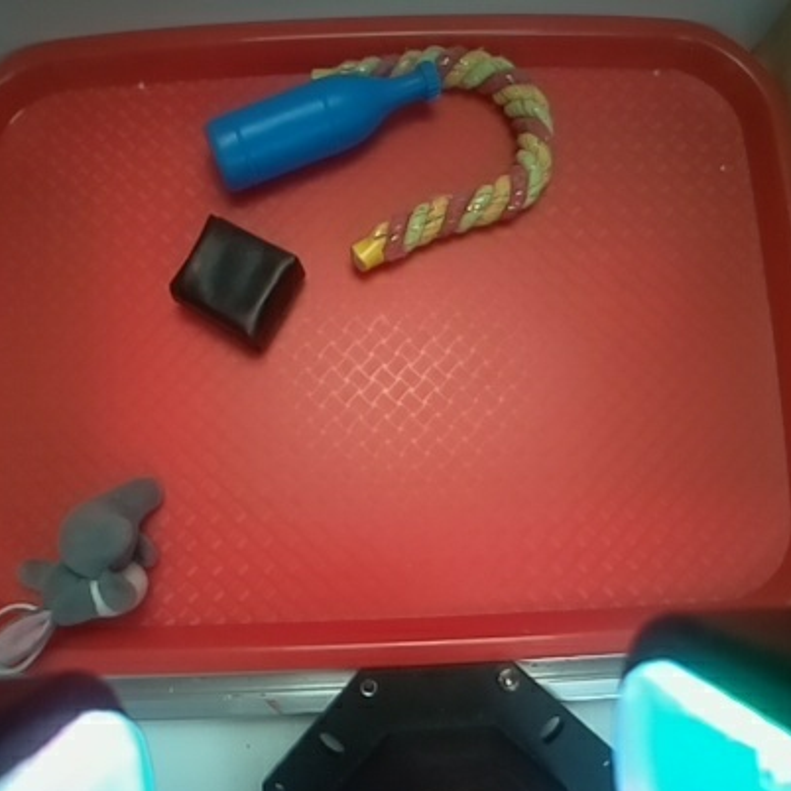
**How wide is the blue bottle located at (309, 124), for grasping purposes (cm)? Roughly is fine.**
Looks like 3 centimetres.

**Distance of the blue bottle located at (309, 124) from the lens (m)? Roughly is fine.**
Maybe 0.28 metres.

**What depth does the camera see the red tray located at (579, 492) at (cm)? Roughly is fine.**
30 centimetres from the camera.

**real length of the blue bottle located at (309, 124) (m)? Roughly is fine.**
0.11 metres, roughly.

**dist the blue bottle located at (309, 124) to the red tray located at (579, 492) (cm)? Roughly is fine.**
Close to 21 centimetres.

